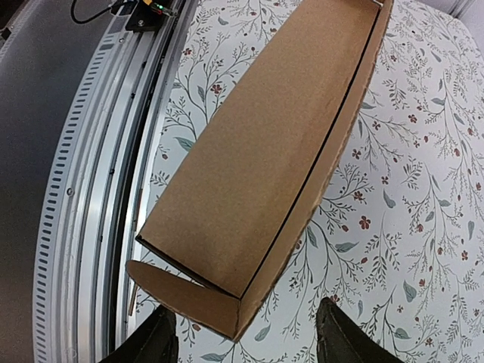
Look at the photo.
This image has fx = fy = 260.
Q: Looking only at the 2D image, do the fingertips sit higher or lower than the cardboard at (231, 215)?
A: lower
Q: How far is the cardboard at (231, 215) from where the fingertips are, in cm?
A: 5.1 cm
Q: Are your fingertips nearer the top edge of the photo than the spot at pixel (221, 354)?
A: yes
